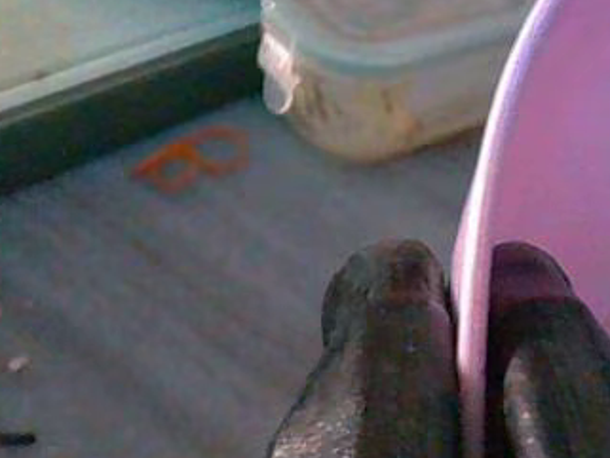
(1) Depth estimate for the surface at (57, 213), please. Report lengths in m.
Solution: about 0.231 m
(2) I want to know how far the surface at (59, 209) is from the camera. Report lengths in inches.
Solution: about 9.1 in
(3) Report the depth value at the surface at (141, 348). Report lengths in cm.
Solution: about 19.7 cm
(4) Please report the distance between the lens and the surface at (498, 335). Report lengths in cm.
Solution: about 7.1 cm
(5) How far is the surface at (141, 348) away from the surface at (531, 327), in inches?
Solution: about 5.7 in
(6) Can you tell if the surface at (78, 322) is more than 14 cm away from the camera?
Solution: yes
